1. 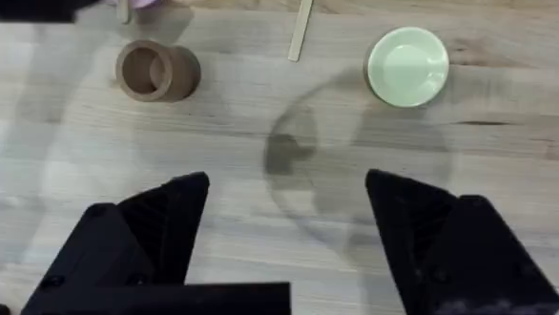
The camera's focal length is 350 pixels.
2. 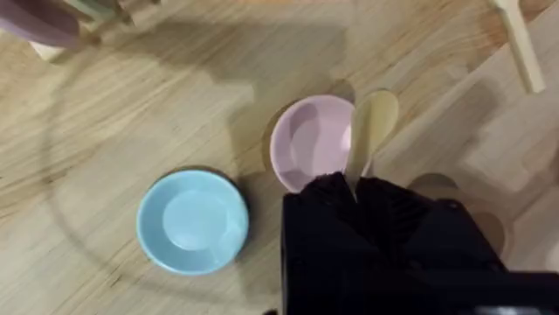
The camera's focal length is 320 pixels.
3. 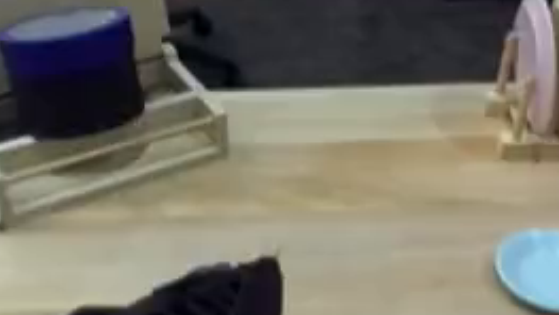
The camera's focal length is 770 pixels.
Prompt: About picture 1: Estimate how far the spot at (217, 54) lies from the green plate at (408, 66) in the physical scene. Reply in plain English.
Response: About 0.202 meters.

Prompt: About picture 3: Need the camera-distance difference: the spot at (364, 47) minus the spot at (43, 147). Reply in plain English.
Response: Around 2.143 meters deeper.

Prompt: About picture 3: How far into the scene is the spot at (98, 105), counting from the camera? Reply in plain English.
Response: I'd estimate 0.569 meters.

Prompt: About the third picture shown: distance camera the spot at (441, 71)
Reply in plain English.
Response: Roughly 2.575 meters from the viewpoint.

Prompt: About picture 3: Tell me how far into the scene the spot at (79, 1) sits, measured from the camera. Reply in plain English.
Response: 0.623 meters.

